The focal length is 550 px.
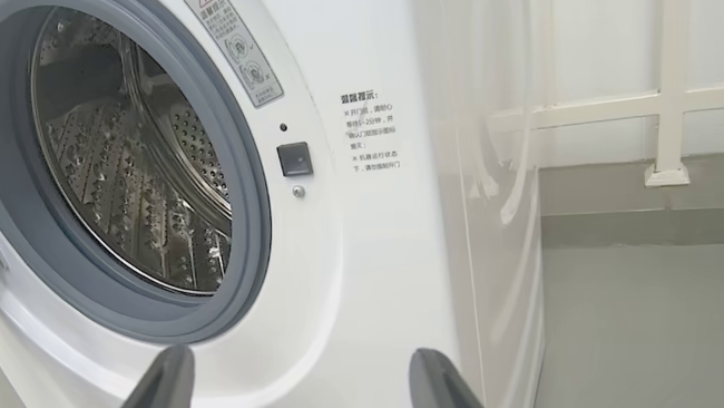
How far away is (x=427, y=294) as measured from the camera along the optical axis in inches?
14.28

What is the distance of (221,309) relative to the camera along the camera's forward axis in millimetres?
459

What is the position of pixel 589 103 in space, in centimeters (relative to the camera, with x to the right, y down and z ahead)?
(43.7, -18.7, 119.9)

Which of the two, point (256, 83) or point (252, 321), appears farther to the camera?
point (252, 321)

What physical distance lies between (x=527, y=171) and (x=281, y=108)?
1.228 feet

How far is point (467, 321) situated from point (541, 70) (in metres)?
0.950

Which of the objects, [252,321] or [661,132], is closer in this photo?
[252,321]

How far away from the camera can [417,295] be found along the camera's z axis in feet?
1.203

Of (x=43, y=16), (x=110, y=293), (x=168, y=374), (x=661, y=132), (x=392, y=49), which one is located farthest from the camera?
(x=661, y=132)

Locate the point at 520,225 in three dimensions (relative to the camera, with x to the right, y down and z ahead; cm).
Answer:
(16.6, 2.6, 61.7)

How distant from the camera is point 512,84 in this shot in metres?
0.564

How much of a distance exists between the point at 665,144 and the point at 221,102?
1.017 metres

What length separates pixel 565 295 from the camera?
39.19 inches

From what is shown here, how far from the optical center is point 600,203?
115.2 centimetres

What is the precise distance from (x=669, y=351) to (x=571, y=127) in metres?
0.601

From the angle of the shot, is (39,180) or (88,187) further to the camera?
(88,187)

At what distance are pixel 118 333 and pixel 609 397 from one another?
634 millimetres

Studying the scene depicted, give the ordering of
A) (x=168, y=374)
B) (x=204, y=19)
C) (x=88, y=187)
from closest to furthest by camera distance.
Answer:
(x=168, y=374) < (x=204, y=19) < (x=88, y=187)

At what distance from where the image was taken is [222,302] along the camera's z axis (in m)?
0.452

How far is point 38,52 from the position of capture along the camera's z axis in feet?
1.766

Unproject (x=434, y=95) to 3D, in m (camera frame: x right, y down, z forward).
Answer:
(0.039, -0.059, 0.334)

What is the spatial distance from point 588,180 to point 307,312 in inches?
38.99

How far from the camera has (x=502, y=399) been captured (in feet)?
1.674
